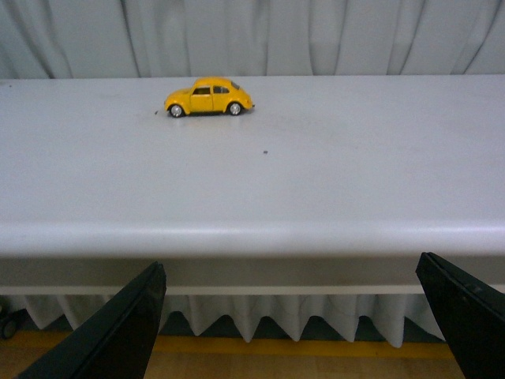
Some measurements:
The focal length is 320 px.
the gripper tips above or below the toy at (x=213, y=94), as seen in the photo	below
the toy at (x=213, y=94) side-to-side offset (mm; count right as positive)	-63
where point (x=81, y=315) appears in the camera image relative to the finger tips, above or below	below
